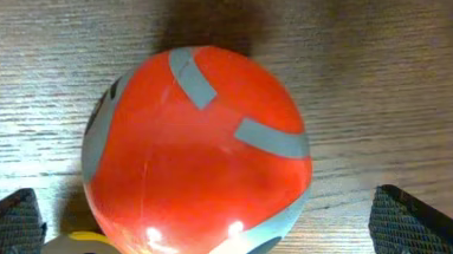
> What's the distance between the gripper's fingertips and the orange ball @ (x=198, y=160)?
It measures 2.4 centimeters.
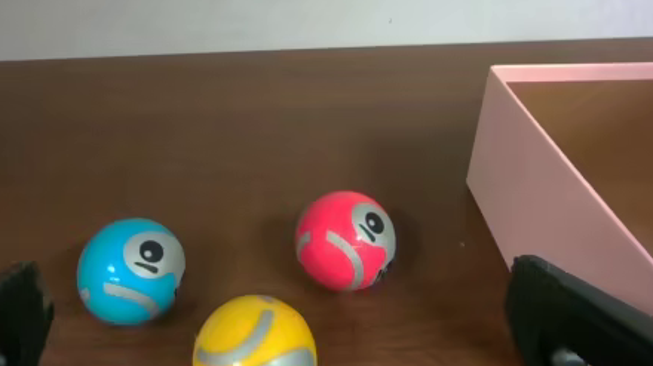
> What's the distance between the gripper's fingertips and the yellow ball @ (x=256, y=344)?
It measures 13.1 centimeters.
